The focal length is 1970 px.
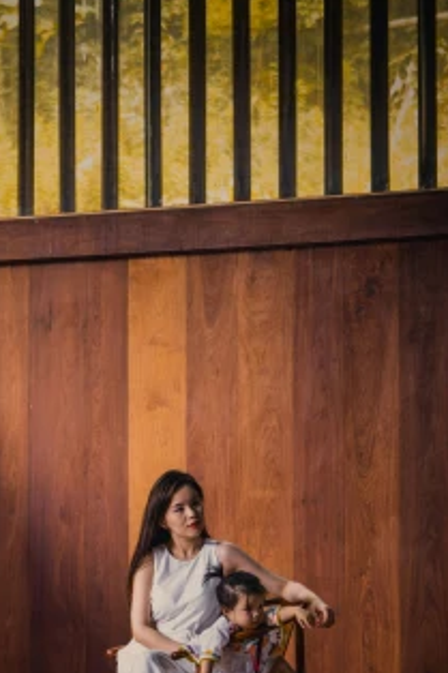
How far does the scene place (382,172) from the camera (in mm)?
6509

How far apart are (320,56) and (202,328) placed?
0.97m

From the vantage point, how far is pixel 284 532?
6.47 m

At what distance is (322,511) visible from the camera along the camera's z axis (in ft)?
21.1

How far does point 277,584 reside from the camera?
5.42 meters

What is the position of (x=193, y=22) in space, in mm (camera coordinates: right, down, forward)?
(-103, -1051, 6755)

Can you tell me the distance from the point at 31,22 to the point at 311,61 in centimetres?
102

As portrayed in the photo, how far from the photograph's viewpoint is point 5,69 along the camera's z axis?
6955mm

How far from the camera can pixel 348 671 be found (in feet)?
20.8

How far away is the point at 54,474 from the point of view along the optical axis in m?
6.73

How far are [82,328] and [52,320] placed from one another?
0.12m

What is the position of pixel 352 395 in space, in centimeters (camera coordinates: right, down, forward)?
(42, 19, 644)

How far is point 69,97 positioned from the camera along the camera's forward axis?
22.5 feet

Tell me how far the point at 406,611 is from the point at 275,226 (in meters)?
1.33

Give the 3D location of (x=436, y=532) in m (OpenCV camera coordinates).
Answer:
(0.68, 0.62, 6.29)

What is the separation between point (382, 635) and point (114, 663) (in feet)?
3.12

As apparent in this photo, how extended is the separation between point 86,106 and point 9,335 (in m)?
0.83

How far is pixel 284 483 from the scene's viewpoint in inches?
255
